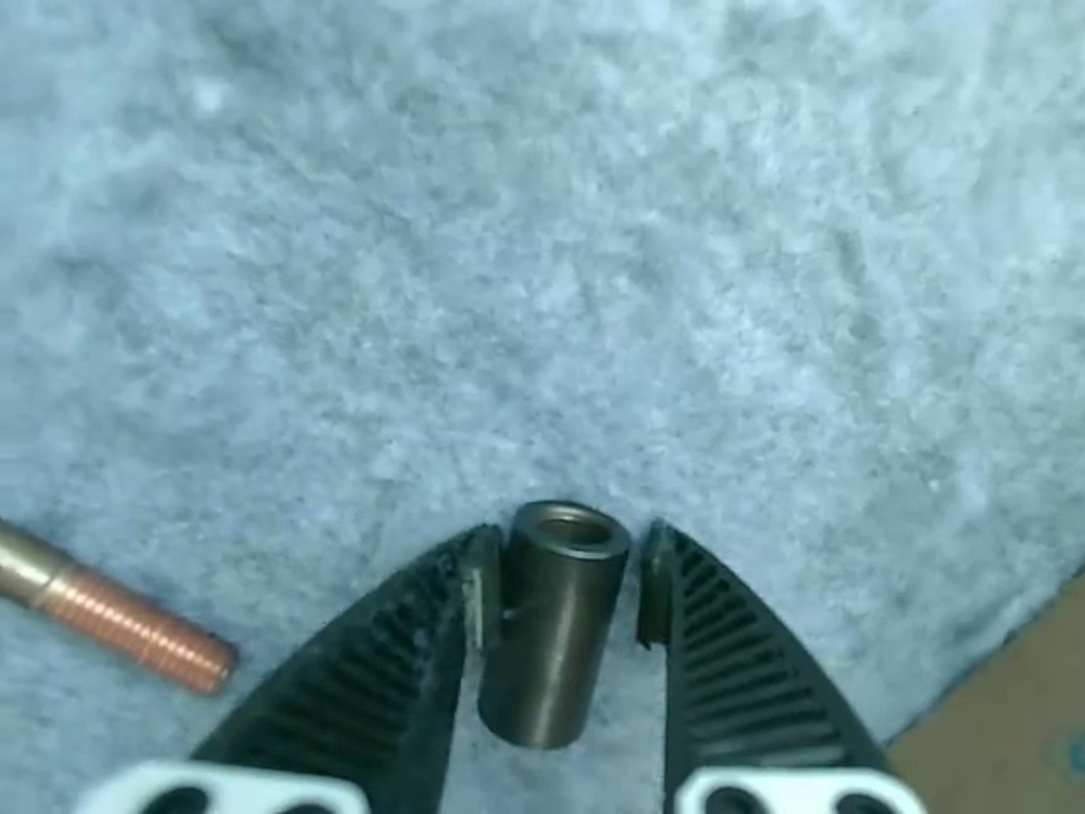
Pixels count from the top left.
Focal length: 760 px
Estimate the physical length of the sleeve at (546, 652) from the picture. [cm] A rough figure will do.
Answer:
I make the sleeve at (546, 652) about 4 centimeters.
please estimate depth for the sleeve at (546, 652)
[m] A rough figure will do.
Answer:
Somewhere near 0.11 meters.
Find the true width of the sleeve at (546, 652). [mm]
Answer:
About 16 millimeters across.
